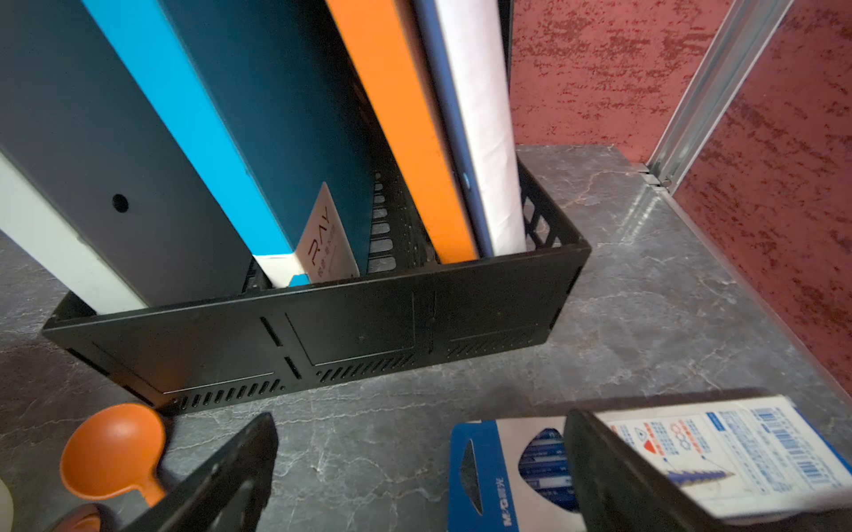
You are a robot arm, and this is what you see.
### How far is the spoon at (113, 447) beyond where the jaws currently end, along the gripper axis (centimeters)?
4.4

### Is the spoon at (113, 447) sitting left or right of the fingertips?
left

